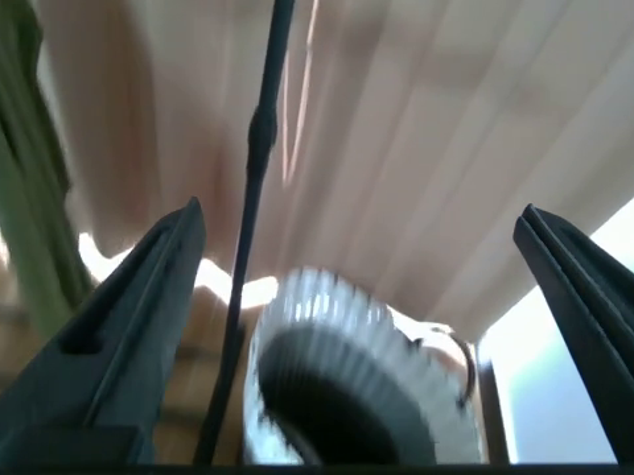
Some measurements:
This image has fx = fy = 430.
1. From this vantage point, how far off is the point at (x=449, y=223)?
104.5 cm
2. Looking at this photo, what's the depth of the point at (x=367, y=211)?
103.5 cm
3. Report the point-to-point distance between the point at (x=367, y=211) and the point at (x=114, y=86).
59.4 cm
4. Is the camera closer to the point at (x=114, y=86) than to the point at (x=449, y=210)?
yes
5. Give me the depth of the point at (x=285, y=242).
113.6 cm
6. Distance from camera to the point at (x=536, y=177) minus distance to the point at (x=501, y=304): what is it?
-27.1 cm
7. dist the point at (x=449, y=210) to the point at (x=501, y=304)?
37.1 cm
